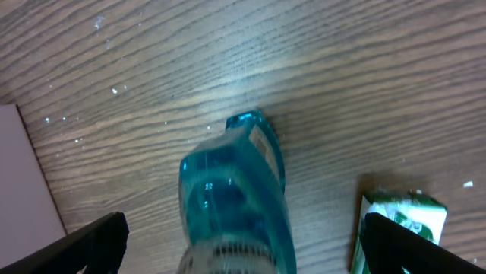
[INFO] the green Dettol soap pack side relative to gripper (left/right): Right
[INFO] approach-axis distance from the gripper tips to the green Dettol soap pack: 73 millimeters
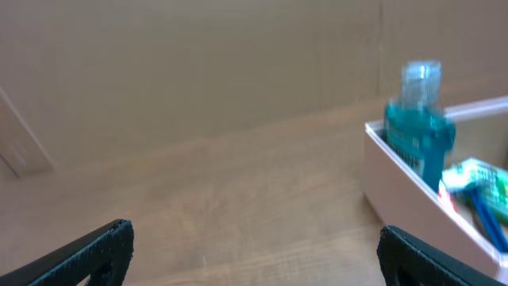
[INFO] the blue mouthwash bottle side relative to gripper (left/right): Right
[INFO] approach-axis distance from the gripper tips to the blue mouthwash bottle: 147 millimeters
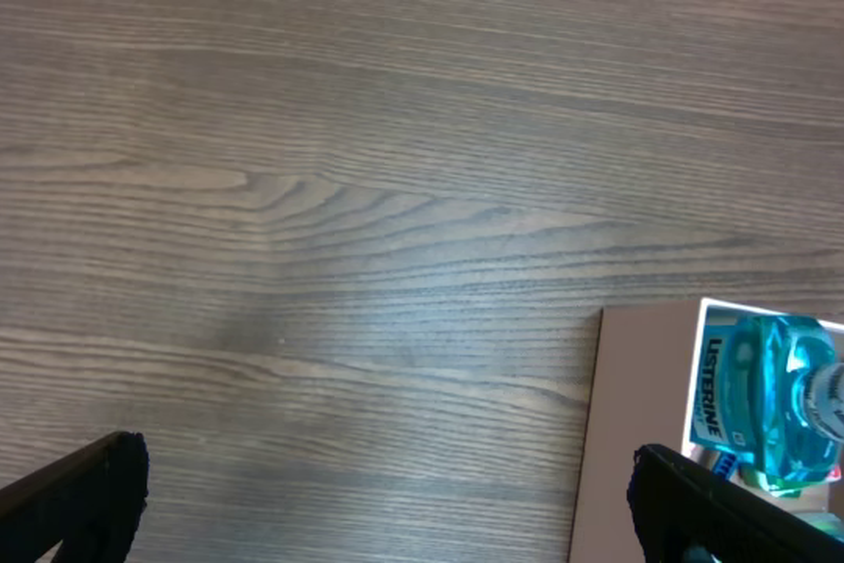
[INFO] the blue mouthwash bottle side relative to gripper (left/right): Right
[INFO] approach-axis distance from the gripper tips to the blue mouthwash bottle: 110 millimeters
